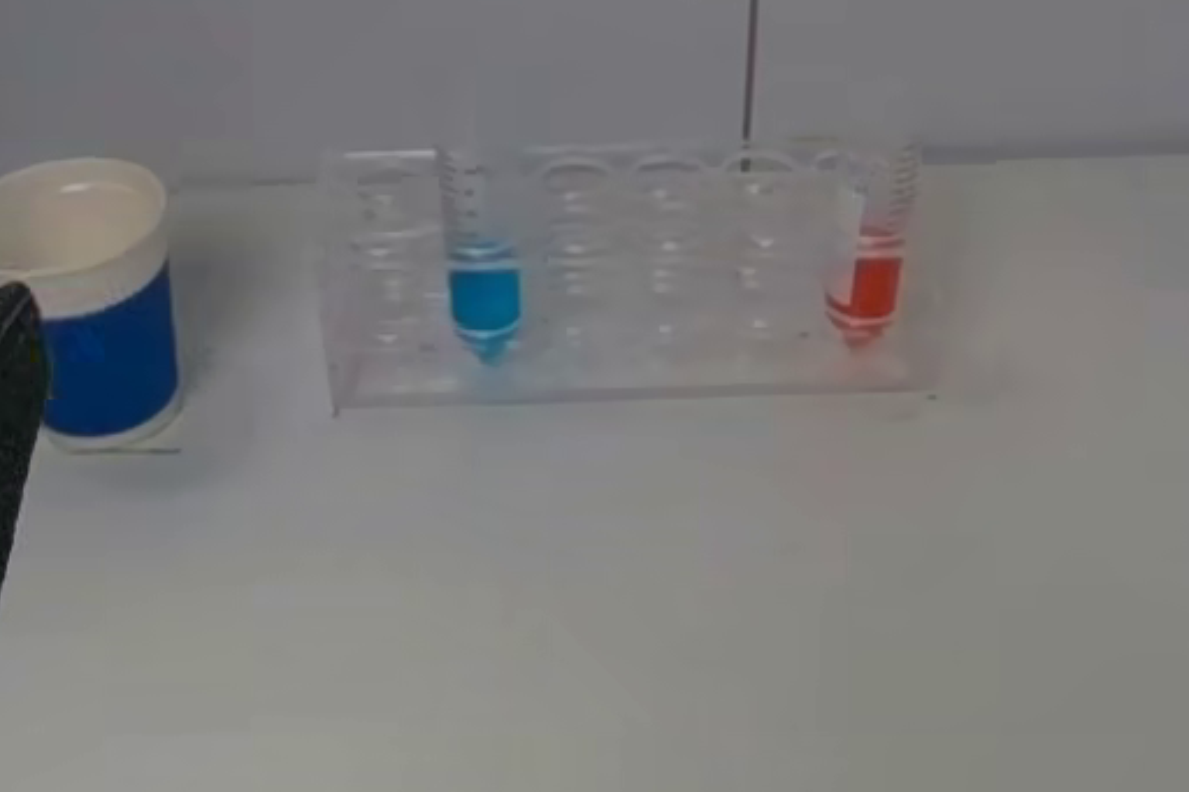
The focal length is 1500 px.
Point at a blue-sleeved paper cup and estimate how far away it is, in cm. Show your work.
Location: (59, 226)
Opposite edges: (54, 162), (73, 447)
Size in pixels = sqrt((73 - 54)**2 + (447 - 162)**2) = 286 px
Physical size ~ 10.8 cm
Distance from the camera = focal length * physical size / size in pixels = 1500 * 10.8 / 286 = 56.6 cm
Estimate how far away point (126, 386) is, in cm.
56.3
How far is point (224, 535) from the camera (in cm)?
54.3
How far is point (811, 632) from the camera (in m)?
0.50
